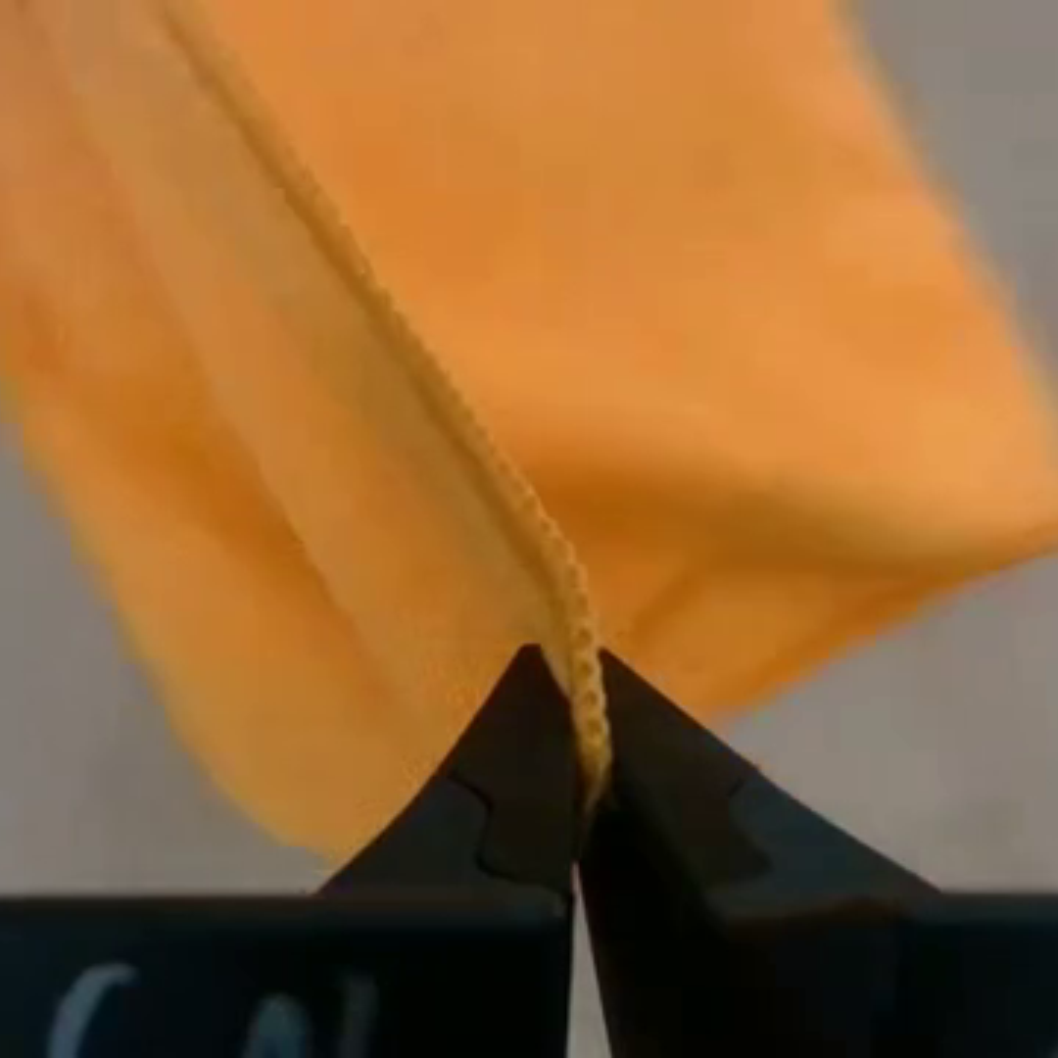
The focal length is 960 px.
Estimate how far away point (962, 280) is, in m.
0.18
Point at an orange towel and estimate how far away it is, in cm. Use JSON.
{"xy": [504, 354], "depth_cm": 17.0}
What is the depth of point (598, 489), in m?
0.17
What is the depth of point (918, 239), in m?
0.18
